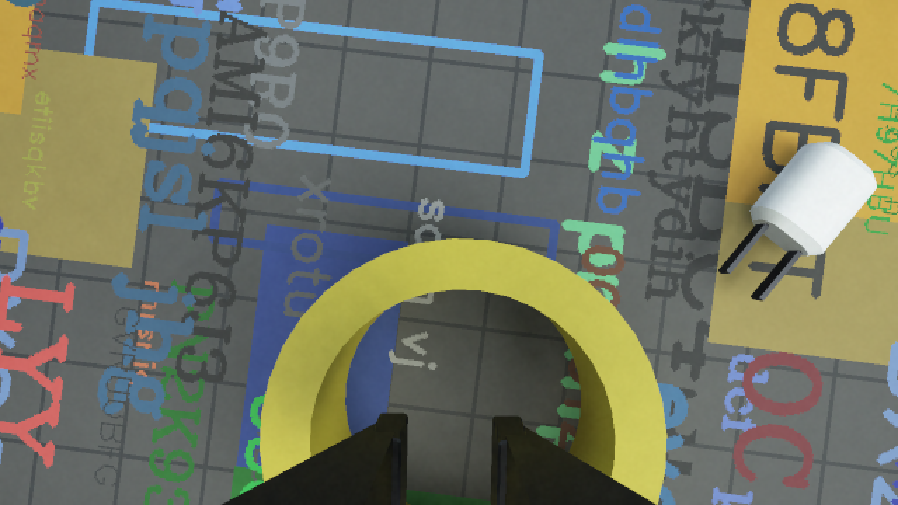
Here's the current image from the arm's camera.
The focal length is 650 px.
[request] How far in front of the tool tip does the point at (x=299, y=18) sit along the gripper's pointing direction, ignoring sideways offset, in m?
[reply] Estimated 0.069 metres.
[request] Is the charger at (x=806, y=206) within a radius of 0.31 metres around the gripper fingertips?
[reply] yes
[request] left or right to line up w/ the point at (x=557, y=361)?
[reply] Right, that's it.
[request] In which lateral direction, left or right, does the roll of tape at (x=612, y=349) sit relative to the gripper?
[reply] Looks like right.
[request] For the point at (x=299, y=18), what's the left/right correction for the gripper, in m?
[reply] About 0.049 metres to the left.
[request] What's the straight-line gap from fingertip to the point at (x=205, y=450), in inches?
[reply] About 4.2 inches.
